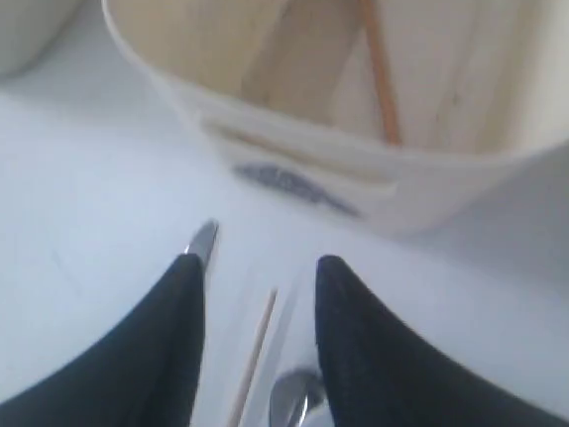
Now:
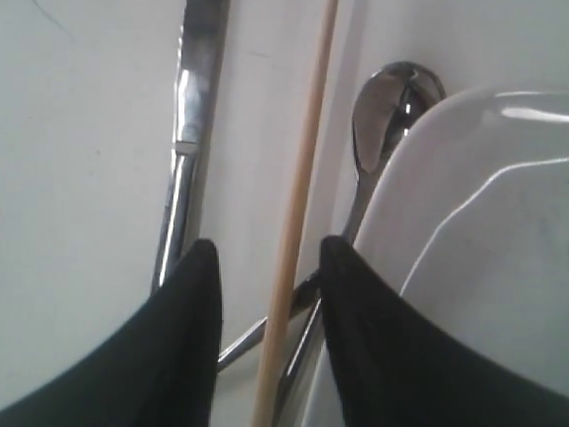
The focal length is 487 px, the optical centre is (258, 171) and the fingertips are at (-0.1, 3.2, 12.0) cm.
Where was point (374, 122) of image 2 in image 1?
[287, 404]
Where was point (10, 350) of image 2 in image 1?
out of view
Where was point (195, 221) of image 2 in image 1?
out of view
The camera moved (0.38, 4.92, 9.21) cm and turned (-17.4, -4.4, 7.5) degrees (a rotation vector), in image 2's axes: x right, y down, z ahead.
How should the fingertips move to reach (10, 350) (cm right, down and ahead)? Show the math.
Same point in image 1: out of view, so can't triangulate
Estimated depth ≈ 20.0 cm
Right of the camera = (x - centre x) * depth / focal length = (10 - 258) * 20.0 / 487 = -10.2 cm
Down from the camera = (y - centre y) * depth / focal length = (350 - 171) * 20.0 / 487 = 7.4 cm
From the fingertips = (right, down, depth) - fingertips = (-10.2, 7.4, 20.0) - (-0.1, 3.2, 12.0) = (-10.1, 4.2, 8.0) cm
Between the fingers? no
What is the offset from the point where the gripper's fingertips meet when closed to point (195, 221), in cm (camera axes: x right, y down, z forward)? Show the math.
Same point in image 1: out of view, so can't triangulate
Estimated depth ≈ 19.0 cm
Right of the camera = (x - centre x) * depth / focal length = (195 - 258) * 19.0 / 487 = -2.5 cm
Down from the camera = (y - centre y) * depth / focal length = (221 - 171) * 19.0 / 487 = 2.0 cm
From the fingertips = (right, down, depth) - fingertips = (-2.5, 2.0, 19.0) - (-0.1, 3.2, 12.0) = (-2.4, -1.2, 7.0) cm
Between the fingers? no
